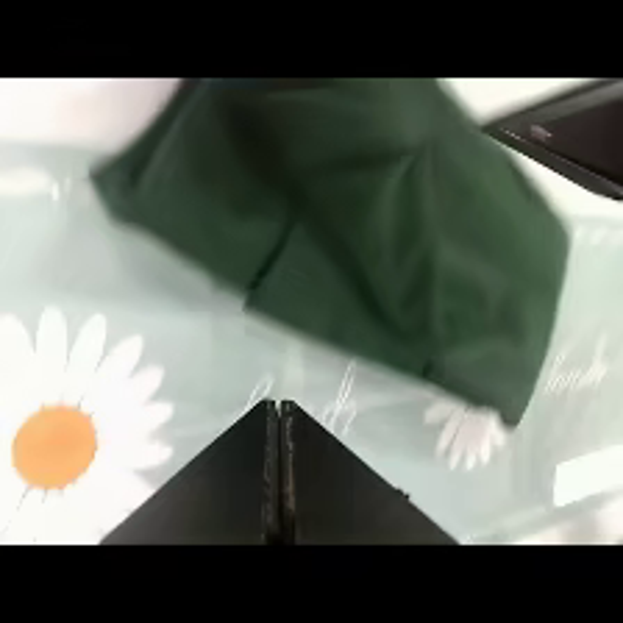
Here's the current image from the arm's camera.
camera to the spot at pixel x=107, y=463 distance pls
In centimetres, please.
31.9 centimetres, roughly.
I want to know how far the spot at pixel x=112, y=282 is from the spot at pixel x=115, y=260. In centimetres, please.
Looks like 1.1 centimetres.
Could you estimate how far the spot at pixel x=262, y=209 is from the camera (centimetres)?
Close to 35.3 centimetres.
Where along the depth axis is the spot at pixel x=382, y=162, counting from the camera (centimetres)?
Somewhere near 39.2 centimetres.
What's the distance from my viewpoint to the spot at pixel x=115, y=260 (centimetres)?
31.3 centimetres or so.
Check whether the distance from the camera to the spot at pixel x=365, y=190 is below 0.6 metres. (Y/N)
Y.
